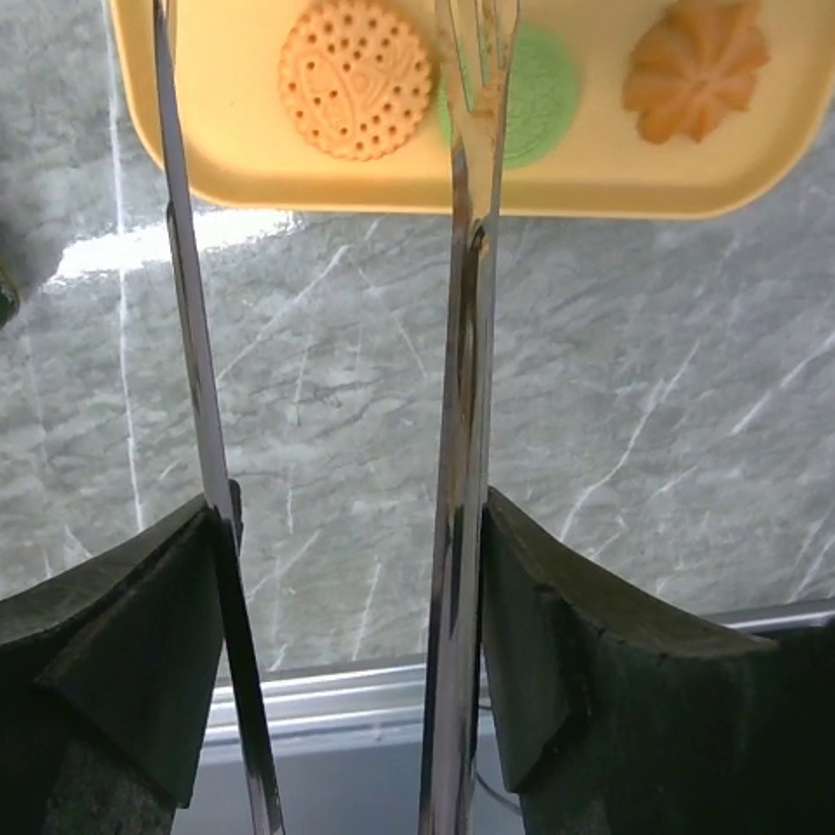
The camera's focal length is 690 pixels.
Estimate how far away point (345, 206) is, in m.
0.23
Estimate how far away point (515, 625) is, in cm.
10.1
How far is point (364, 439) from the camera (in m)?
0.32
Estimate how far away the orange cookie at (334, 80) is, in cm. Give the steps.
Physical size ≈ 4.9 cm
Edges: (277, 80), (435, 80)
Apparent size = 435 − 277 = 158 px
Distance from the camera = focal length × physical size ÷ apparent size = 690 × 4.9 ÷ 158 = 21.4 cm
